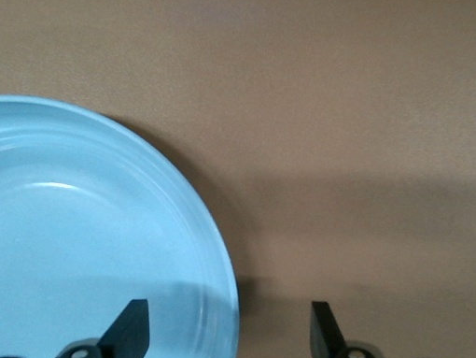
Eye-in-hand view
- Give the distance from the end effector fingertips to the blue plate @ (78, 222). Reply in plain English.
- The gap is 87 millimetres.
